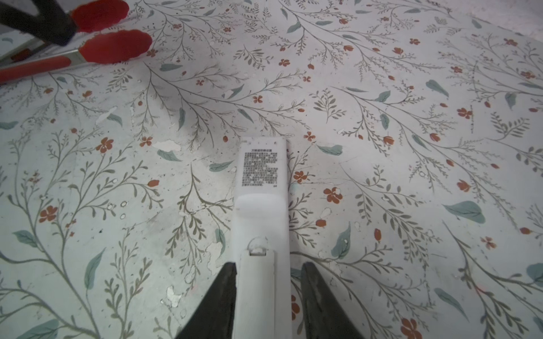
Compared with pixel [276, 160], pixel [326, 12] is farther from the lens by 6.4 inches.
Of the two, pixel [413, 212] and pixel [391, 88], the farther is pixel [391, 88].
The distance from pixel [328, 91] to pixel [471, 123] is 6.7 inches.
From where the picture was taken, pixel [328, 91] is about 9.9 inches away.
